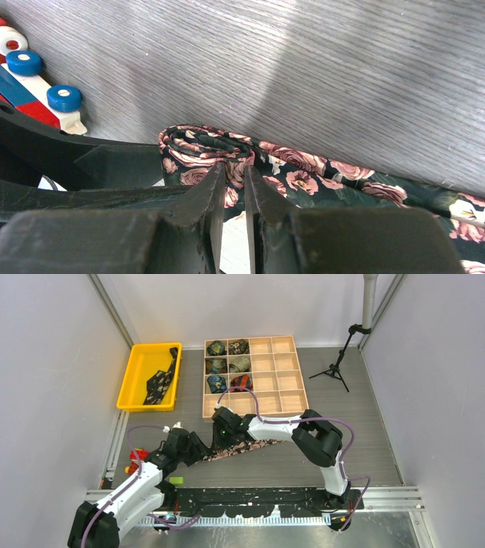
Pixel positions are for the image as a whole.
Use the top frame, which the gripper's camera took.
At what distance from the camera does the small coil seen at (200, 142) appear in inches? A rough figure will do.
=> It's roughly 6 in from the lens.
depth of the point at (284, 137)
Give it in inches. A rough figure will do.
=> 6 in or so.
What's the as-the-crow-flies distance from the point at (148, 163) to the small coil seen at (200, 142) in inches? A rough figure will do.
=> Best guess: 2 in.
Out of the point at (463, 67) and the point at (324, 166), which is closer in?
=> The point at (463, 67) is nearer the lens.
